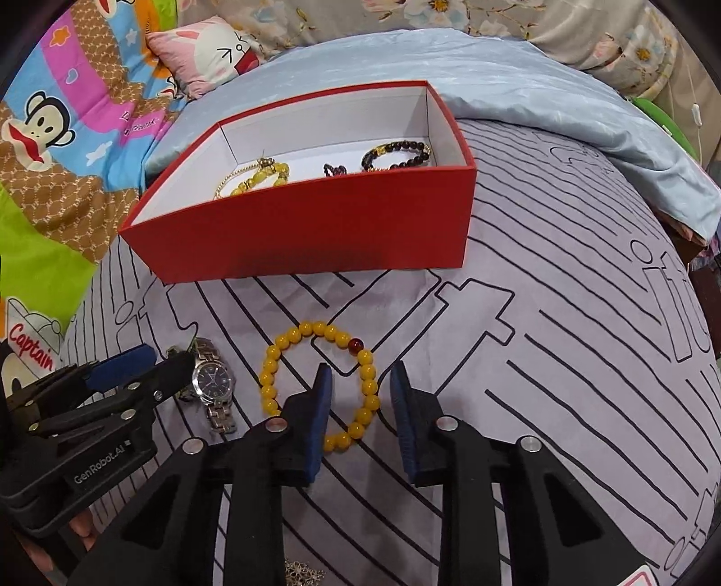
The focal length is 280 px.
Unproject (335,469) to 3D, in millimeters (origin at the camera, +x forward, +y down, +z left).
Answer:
(109, 74, 12)

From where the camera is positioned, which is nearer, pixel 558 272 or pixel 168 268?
pixel 558 272

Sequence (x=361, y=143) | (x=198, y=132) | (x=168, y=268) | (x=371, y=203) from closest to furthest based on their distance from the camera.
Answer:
(x=371, y=203), (x=168, y=268), (x=361, y=143), (x=198, y=132)

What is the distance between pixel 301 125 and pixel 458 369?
10.51 inches

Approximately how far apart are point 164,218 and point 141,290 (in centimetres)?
11.5

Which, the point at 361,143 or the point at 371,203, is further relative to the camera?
the point at 361,143

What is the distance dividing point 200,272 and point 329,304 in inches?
3.94

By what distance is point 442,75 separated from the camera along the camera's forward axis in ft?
0.968

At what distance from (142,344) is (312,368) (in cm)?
14.5

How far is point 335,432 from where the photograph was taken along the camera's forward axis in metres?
0.119

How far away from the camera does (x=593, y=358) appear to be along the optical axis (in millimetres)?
109

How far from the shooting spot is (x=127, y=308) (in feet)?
0.611

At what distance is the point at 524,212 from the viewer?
0.553 feet

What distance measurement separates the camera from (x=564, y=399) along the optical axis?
0.340 ft

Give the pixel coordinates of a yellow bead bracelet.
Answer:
(367,372)

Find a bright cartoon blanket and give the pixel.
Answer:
[67, 112]

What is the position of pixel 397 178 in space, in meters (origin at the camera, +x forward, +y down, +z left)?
(0.105, -0.051, -0.014)

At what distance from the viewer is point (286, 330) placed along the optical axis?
0.149 meters

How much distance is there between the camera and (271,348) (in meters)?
0.139
